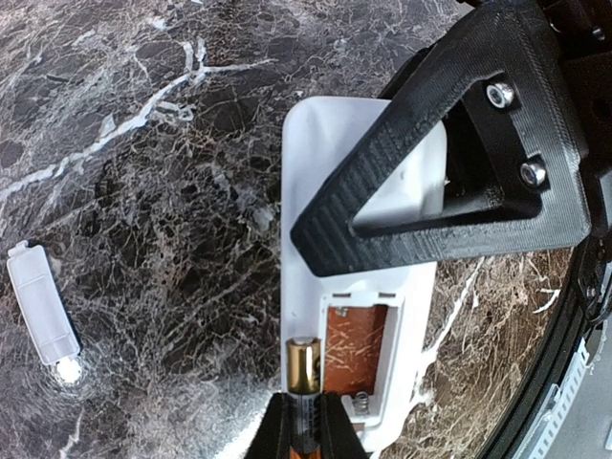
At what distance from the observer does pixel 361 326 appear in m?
0.10

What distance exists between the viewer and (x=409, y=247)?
79 mm

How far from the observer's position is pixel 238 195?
0.16 metres

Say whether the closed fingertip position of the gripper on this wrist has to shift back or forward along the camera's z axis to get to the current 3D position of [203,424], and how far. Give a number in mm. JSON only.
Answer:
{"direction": "forward", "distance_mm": 47}

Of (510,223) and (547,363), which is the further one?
(547,363)

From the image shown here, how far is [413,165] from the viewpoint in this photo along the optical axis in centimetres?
8.2

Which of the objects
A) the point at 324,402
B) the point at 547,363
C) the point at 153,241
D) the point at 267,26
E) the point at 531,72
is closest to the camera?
the point at 531,72

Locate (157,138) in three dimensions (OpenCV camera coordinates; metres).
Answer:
(-0.072, -0.047, 0.153)

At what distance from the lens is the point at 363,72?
0.654 feet

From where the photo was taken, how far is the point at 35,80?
0.13 meters

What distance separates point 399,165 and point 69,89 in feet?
0.57

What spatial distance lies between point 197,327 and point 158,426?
0.06 m

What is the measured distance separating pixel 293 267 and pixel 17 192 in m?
0.15

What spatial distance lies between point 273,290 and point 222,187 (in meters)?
0.06

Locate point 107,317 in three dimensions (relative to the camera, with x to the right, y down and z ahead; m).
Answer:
(-0.090, 0.041, 0.134)

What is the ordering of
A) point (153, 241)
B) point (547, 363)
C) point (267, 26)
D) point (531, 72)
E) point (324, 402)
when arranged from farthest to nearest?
point (547, 363), point (267, 26), point (153, 241), point (324, 402), point (531, 72)

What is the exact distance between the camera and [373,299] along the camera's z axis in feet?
0.30

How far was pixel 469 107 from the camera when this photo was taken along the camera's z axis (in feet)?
0.24

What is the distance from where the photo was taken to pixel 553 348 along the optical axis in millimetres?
234

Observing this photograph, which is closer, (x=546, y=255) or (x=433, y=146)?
(x=433, y=146)

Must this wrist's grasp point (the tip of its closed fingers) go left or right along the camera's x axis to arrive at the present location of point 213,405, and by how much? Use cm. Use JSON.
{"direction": "left", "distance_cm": 4.4}

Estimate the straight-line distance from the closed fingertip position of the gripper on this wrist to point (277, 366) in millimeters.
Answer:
67

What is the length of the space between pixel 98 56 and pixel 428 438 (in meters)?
0.32

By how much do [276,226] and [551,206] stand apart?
0.412 feet

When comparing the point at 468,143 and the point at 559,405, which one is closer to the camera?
the point at 468,143

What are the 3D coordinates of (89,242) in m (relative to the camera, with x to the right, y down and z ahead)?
(-0.100, 0.006, 0.136)

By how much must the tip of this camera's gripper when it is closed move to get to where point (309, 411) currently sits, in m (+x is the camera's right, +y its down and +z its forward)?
(0.001, -0.003, -0.009)
